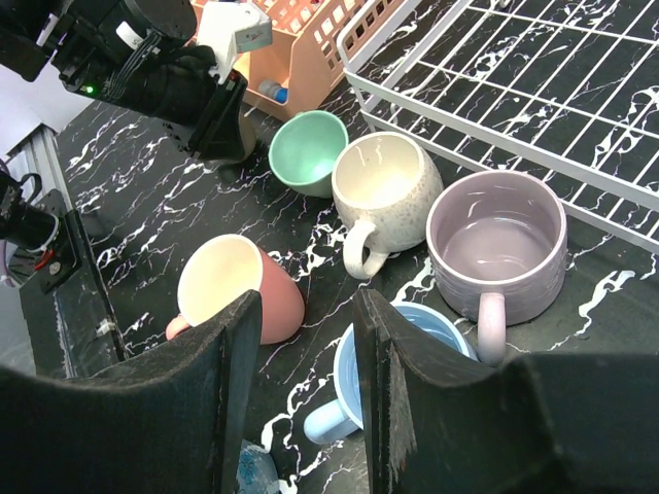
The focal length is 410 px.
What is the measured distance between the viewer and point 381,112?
474 millimetres

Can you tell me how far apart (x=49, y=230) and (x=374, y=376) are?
0.653m

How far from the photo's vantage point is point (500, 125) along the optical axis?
406 mm

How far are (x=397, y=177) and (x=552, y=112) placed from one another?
174 millimetres

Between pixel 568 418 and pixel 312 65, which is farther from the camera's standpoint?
pixel 312 65

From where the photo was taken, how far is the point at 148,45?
0.298 m

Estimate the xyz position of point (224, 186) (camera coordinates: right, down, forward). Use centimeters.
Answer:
(-13.6, -8.3, 52.3)

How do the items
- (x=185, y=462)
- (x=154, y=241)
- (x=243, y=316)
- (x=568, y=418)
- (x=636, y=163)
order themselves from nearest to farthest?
(x=568, y=418) → (x=185, y=462) → (x=243, y=316) → (x=636, y=163) → (x=154, y=241)

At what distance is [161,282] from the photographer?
49.7 cm

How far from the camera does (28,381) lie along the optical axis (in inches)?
1.50

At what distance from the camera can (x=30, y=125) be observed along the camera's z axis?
2.564 ft

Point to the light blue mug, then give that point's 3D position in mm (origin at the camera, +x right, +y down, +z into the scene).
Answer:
(347, 384), at (12, 92, 279)

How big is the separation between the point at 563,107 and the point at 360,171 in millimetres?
210

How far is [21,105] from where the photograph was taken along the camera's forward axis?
0.753 metres

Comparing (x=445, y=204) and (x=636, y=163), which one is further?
(x=636, y=163)

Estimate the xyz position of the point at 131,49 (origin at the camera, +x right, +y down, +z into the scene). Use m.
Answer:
(-0.151, -0.152, 0.303)

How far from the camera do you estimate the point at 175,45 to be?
0.305 meters

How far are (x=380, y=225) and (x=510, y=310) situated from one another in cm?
11.6
